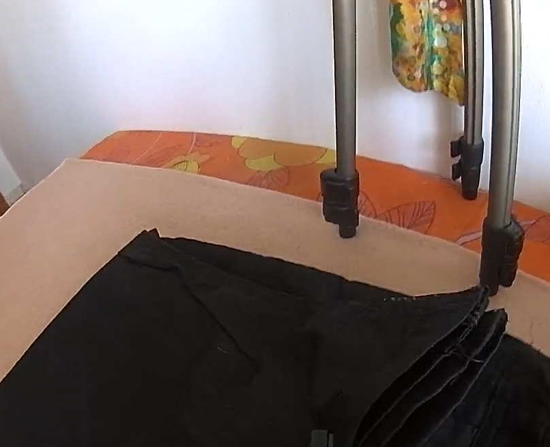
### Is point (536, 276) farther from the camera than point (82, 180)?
nope

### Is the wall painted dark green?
No, the wall is white.

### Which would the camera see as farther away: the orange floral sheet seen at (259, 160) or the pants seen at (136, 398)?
the orange floral sheet

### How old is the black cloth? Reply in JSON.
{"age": null, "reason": "The photo can't show how old the black cloth is."}

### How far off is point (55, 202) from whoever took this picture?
about 513 millimeters

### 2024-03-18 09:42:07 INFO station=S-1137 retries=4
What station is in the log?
S-1137

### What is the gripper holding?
Nothing that can be seen

